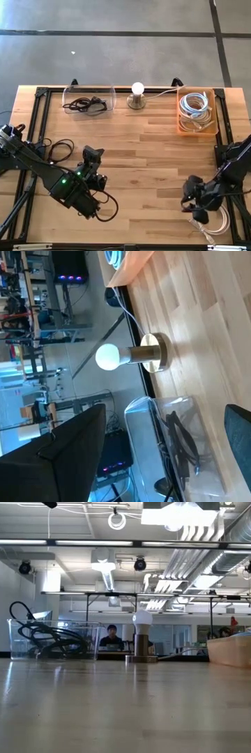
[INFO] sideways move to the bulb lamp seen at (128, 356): left 5 cm
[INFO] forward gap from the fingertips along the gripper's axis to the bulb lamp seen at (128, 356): 40 cm
